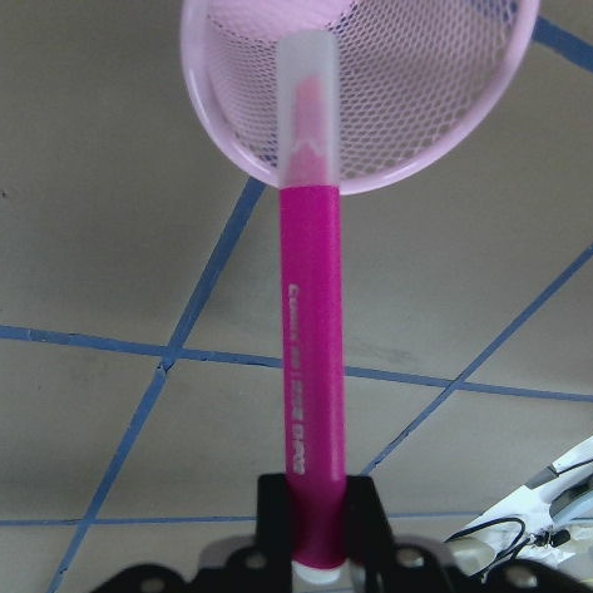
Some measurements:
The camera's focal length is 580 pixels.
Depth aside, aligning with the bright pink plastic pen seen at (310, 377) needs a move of zero centimetres left and four centimetres up.
